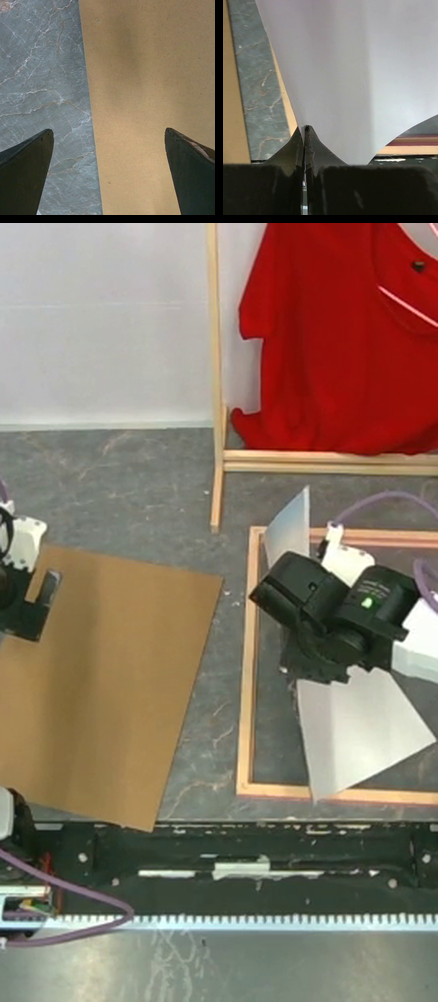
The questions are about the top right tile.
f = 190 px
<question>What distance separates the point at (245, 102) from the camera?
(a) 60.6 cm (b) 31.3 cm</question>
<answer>b</answer>
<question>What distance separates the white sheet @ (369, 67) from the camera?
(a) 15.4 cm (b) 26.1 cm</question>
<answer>b</answer>
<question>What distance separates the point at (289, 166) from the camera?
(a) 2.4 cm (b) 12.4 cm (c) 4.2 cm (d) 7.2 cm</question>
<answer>d</answer>
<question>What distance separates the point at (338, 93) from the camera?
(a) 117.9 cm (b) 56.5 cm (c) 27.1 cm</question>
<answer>c</answer>
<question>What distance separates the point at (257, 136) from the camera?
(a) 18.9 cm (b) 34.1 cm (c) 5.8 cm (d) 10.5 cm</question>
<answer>b</answer>
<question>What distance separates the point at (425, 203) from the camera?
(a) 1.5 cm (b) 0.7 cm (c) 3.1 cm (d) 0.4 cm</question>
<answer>c</answer>
